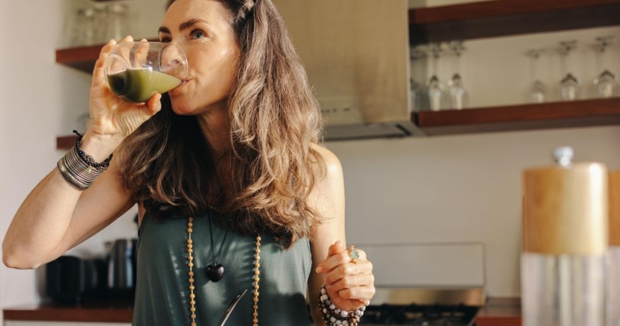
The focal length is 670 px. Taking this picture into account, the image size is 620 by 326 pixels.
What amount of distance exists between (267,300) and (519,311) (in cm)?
129

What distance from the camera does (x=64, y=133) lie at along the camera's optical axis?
2.96m

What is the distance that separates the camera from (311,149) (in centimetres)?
143

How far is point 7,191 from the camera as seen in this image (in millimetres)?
2615

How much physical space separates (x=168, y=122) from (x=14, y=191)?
4.99 feet

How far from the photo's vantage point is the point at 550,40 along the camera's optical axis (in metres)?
2.63

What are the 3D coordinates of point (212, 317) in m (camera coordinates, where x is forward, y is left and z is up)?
(1.23, 0.18, -0.28)

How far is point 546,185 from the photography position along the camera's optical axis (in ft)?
1.74

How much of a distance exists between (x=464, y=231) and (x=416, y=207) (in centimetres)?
22

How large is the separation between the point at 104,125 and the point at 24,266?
1.07 feet

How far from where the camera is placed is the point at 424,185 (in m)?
2.75

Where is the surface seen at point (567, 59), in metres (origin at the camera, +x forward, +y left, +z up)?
(2.57, -1.00, 0.40)

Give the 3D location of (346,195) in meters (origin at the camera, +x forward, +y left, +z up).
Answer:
(2.88, -0.16, -0.14)

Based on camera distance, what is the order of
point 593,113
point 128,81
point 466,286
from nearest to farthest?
point 128,81 < point 593,113 < point 466,286

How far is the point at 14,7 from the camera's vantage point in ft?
8.86

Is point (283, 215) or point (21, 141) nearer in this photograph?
point (283, 215)

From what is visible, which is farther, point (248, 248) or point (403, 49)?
point (403, 49)

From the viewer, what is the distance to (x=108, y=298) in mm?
2796

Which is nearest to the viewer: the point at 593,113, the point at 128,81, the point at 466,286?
the point at 128,81

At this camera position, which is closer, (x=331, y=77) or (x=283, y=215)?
(x=283, y=215)

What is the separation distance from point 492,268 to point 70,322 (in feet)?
5.33

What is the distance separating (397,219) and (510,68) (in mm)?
767

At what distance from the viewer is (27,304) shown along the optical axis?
8.79ft
